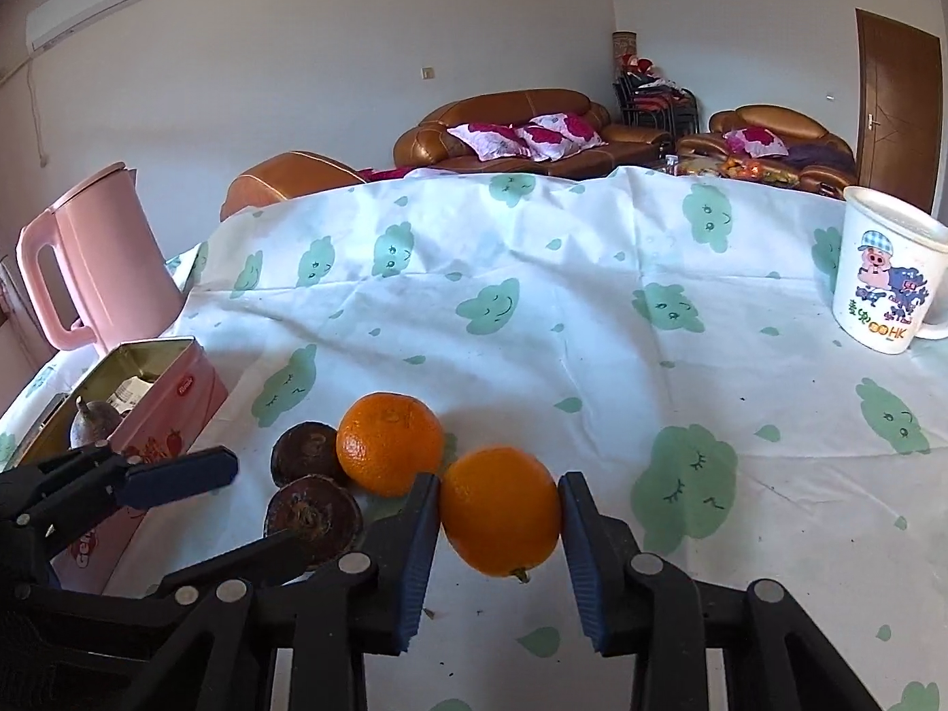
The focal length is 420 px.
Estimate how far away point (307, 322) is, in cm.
31.6
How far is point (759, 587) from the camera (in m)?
0.064
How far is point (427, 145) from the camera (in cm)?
223.9
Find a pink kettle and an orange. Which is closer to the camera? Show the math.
Pink kettle: pixel (141, 311), depth ≈ 34.7 cm
Orange: pixel (390, 437), depth ≈ 16.1 cm
Depths: 16.1 < 34.7
Closer to the camera: orange
